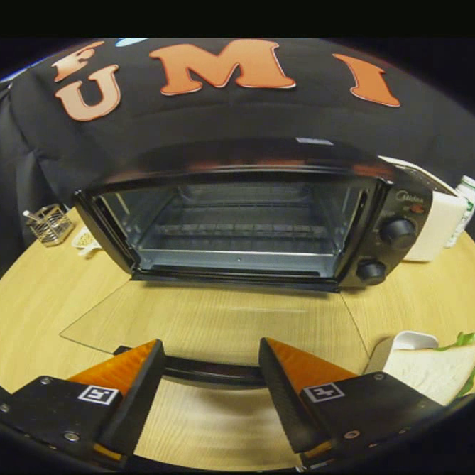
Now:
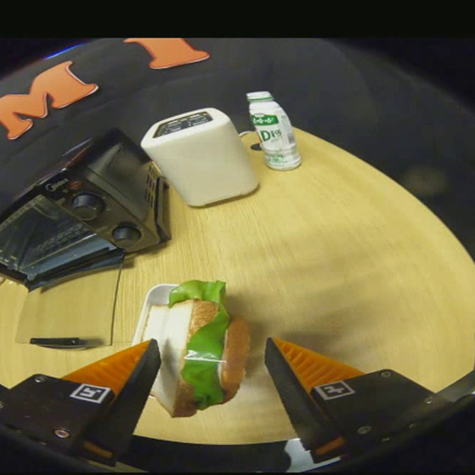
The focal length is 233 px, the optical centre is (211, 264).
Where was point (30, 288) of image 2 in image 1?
[133, 277]
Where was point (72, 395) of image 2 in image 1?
on the gripper
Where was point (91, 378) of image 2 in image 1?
on the gripper
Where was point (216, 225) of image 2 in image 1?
[408, 283]
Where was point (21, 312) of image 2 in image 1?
[95, 302]
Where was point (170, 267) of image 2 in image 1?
[372, 312]
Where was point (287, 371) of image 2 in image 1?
on the gripper
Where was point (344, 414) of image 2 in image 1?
on the gripper
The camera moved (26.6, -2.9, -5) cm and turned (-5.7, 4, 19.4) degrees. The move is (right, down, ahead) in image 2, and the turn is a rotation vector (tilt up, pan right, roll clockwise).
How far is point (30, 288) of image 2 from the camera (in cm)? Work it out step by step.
In image 1: (133, 277)
Lens distortion: too large to triangulate
Estimated depth ≈ 39.2 cm
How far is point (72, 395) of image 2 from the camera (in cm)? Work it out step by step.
In image 1: it moves with the camera, so can't triangulate
Estimated depth ≈ 6.6 cm
